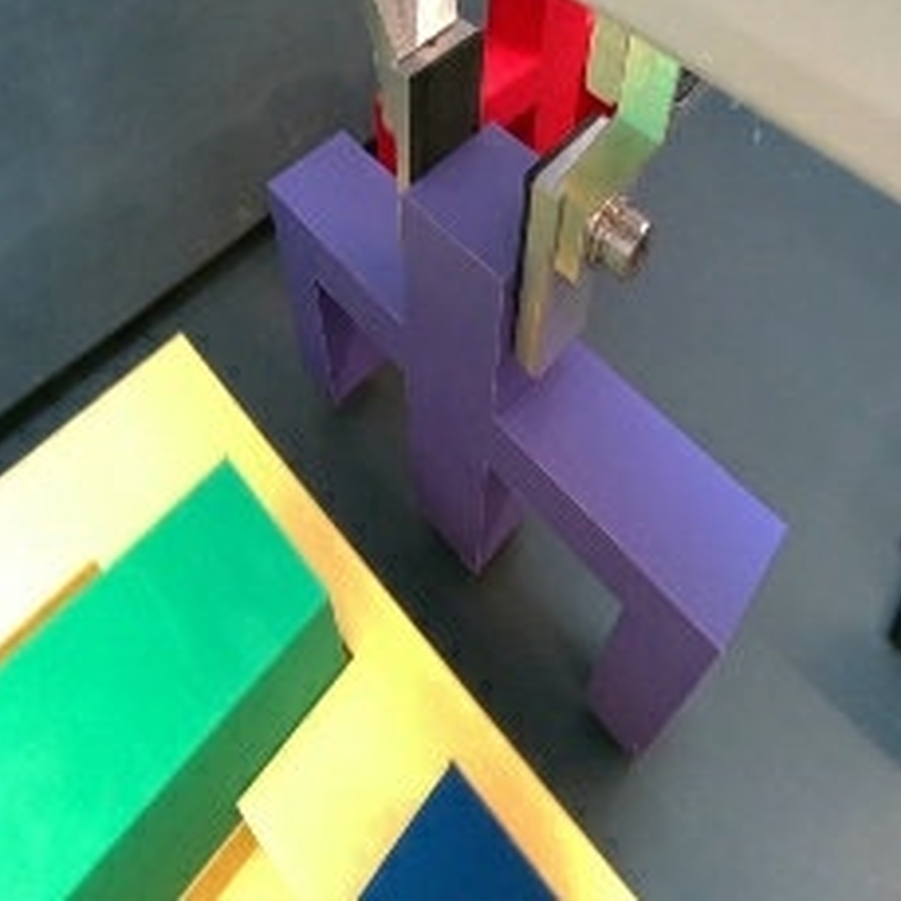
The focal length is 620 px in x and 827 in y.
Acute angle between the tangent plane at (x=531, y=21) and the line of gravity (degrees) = 0
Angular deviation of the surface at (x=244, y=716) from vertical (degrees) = 1
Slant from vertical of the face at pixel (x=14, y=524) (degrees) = 89
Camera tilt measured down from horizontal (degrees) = 56
